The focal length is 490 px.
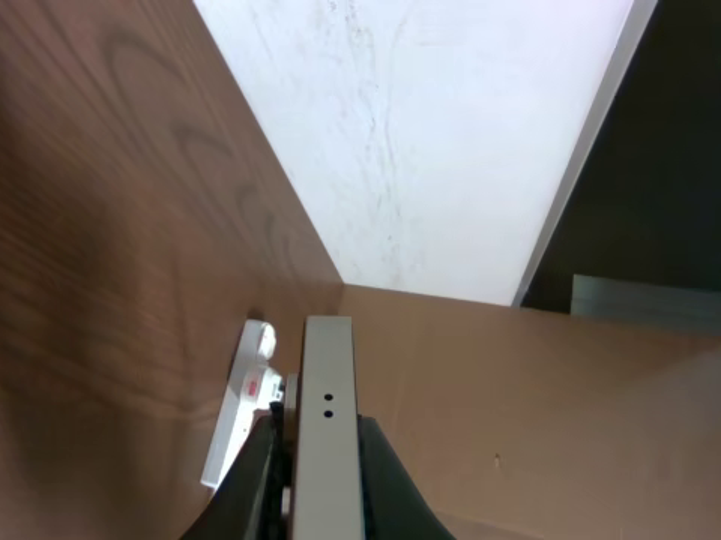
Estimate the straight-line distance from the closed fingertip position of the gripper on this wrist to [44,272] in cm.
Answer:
29.9

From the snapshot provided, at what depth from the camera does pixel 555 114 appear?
49.9 centimetres

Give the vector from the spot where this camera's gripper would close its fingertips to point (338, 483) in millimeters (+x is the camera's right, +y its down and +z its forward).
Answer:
(4, -4, -27)

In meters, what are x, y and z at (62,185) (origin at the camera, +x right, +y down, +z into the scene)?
(-0.201, -0.057, 0.316)

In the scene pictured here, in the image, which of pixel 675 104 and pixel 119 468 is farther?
pixel 675 104

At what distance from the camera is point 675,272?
2.785ft

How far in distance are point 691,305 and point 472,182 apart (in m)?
0.580

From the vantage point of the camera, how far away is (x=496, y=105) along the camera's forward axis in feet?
1.634

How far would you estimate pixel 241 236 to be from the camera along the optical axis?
1.942 feet

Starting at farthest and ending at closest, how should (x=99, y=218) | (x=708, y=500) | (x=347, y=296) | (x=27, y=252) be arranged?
(x=347, y=296)
(x=708, y=500)
(x=99, y=218)
(x=27, y=252)

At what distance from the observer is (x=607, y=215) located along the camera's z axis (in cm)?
72.7

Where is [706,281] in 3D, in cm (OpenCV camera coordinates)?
(58.9, 1.9, 86.3)

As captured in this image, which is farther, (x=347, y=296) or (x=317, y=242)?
(x=347, y=296)

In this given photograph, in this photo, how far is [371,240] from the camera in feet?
2.841

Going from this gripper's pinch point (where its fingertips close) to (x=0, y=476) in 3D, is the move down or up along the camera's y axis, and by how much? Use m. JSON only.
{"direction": "down", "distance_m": 0.100}

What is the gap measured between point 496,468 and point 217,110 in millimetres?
758

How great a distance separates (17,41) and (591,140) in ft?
1.697

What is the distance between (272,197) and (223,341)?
0.212m

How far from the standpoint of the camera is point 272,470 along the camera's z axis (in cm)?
7.5

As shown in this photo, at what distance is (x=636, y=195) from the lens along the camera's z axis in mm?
675

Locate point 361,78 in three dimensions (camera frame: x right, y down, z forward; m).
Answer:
(0.000, -0.192, 0.490)

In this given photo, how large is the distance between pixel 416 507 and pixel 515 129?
1.720 ft

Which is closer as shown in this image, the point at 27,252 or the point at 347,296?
the point at 27,252

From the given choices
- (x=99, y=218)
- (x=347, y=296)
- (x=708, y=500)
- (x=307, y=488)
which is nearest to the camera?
(x=307, y=488)

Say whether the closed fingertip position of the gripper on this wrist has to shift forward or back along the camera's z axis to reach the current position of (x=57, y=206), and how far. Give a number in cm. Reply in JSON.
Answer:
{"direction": "forward", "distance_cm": 22.0}

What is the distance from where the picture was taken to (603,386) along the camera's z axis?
905mm

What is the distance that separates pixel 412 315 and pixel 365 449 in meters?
0.976
